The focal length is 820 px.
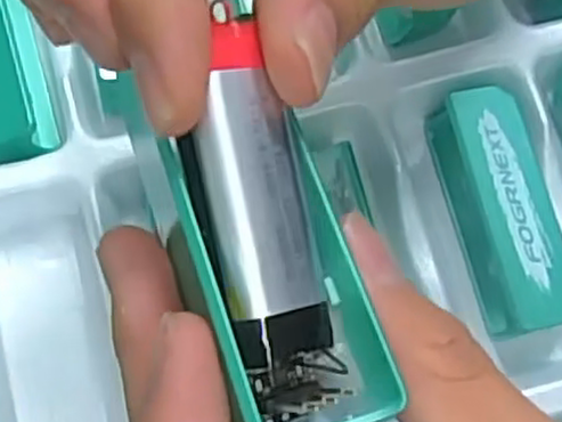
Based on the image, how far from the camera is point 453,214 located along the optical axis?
287mm

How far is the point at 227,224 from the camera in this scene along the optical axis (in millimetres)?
130

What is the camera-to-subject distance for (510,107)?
273 mm

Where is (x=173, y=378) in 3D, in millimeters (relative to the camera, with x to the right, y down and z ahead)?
(-16, 25, 121)

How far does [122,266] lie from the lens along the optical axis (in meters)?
0.143

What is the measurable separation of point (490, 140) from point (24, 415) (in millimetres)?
177

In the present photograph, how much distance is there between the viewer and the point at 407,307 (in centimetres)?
14.0

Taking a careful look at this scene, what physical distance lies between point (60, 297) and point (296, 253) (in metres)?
0.170

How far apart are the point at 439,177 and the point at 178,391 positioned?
187 millimetres

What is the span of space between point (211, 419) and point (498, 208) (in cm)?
16.6

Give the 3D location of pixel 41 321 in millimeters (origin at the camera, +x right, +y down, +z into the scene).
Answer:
(-83, 38, 278)

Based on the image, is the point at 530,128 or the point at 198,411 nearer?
the point at 198,411

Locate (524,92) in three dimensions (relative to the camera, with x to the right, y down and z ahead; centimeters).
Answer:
(8.1, -3.9, 27.8)

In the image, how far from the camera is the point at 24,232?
11.04 inches

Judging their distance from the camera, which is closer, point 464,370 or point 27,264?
point 464,370

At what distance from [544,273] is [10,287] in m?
0.177

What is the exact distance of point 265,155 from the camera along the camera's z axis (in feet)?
0.433

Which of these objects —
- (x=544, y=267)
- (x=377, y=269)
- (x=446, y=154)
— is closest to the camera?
(x=377, y=269)

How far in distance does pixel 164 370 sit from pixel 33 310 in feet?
0.563

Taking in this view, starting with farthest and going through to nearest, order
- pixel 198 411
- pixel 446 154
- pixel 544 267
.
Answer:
1. pixel 446 154
2. pixel 544 267
3. pixel 198 411

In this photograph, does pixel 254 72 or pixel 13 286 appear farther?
pixel 13 286

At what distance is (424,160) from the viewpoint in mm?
290

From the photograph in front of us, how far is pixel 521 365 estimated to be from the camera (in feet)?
0.882
